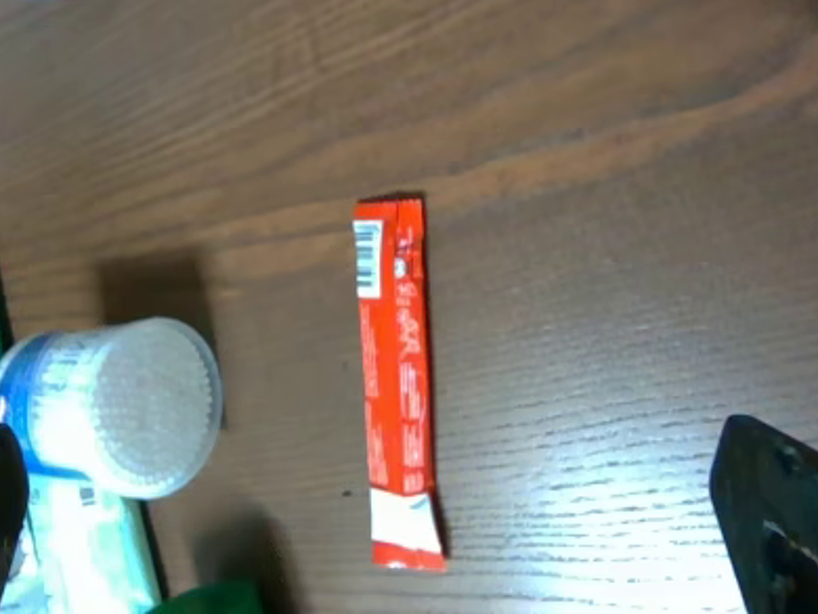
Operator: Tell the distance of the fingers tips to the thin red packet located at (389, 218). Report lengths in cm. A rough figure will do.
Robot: 20
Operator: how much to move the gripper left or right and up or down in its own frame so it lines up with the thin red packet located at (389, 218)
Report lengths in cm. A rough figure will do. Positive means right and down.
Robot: (1, 4)
